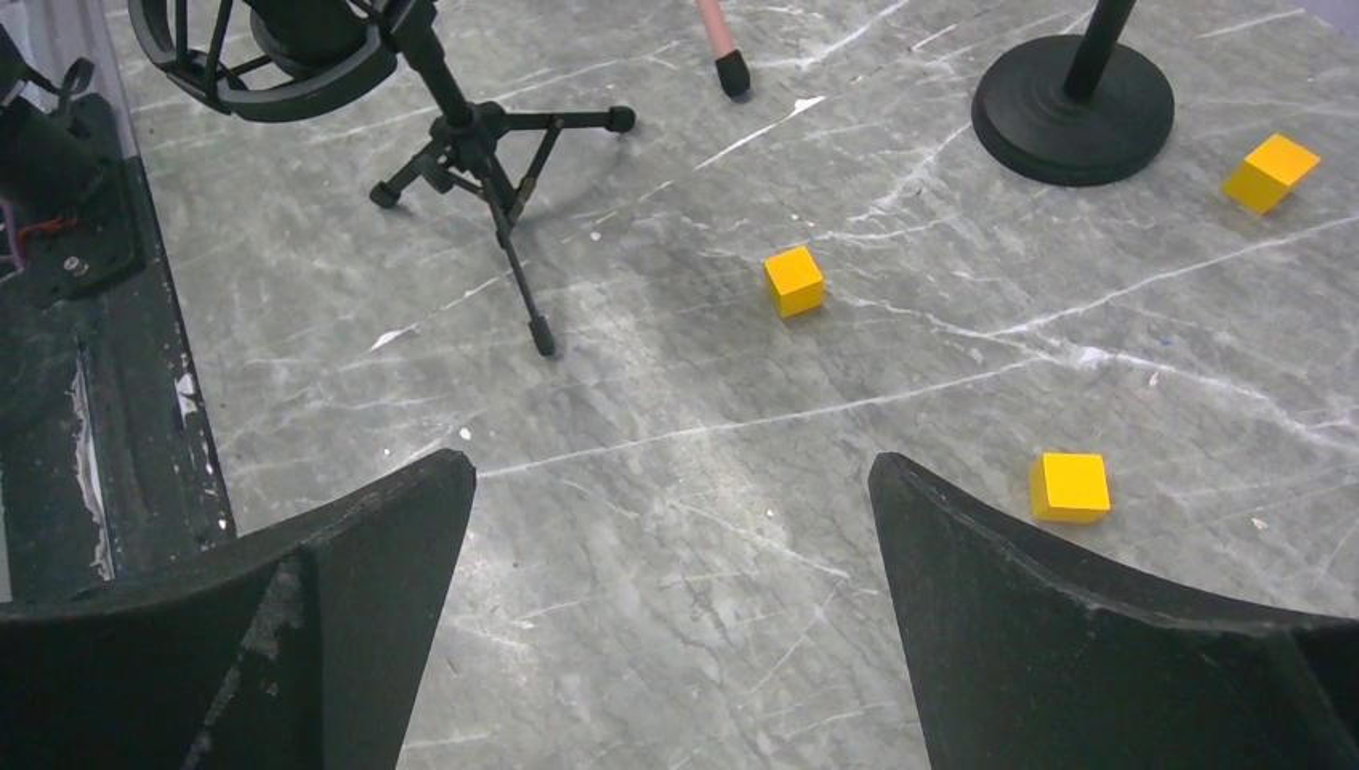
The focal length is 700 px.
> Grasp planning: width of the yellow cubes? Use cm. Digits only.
2.9
